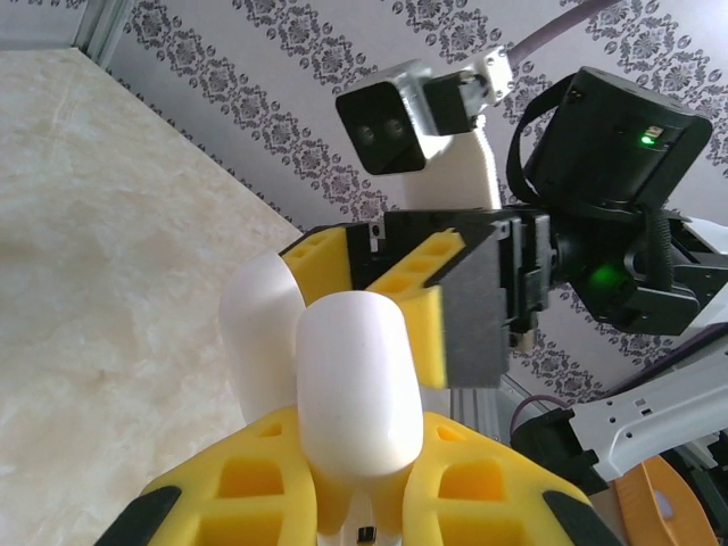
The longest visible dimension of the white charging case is 31 mm.
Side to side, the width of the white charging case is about 20 mm.
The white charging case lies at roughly 68 mm from the camera.
